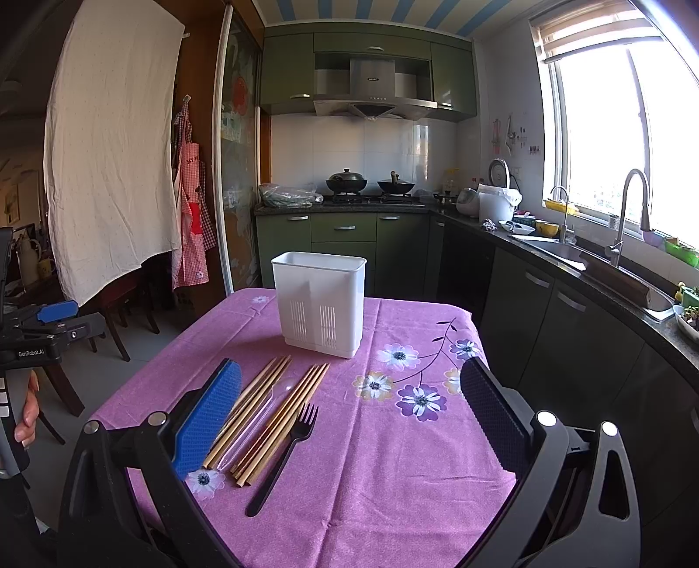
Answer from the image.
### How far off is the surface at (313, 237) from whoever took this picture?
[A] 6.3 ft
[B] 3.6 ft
[A] 6.3 ft

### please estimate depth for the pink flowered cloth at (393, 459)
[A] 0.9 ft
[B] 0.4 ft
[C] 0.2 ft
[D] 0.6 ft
[A] 0.9 ft

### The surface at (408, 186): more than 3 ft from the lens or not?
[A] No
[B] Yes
[B] Yes

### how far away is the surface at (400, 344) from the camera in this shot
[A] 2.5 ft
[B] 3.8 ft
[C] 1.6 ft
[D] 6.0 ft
[C] 1.6 ft

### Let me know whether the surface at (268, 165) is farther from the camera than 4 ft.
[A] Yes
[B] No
[A] Yes

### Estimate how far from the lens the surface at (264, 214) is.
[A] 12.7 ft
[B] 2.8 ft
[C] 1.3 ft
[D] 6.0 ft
[D] 6.0 ft

